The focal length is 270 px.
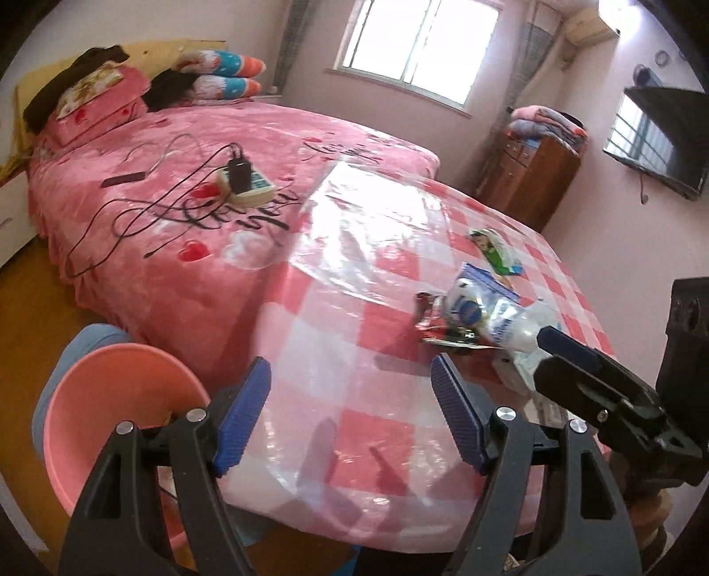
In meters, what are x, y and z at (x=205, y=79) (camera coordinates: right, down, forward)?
(-0.989, -1.433, 1.231)

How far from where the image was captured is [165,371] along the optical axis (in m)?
0.230

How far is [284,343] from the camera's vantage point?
0.188 meters

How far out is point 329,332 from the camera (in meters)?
0.220

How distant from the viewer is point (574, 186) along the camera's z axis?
1110 millimetres

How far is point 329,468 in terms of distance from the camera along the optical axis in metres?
0.142

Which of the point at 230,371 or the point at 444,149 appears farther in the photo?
the point at 444,149

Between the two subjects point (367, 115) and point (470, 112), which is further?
point (367, 115)

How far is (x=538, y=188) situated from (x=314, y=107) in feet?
7.523

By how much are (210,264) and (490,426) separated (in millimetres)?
383

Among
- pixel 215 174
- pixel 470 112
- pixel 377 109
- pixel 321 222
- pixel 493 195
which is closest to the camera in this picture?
pixel 321 222

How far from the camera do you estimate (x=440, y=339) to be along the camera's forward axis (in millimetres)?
185

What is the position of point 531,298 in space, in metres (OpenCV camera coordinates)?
(0.281, 0.014, 0.359)

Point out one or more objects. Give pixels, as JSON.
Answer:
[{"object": "pink plastic waste bucket", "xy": [111, 399]}]

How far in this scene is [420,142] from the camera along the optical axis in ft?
7.639

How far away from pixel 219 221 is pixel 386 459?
0.460 meters

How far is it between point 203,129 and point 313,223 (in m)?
1.014

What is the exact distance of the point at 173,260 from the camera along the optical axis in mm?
339
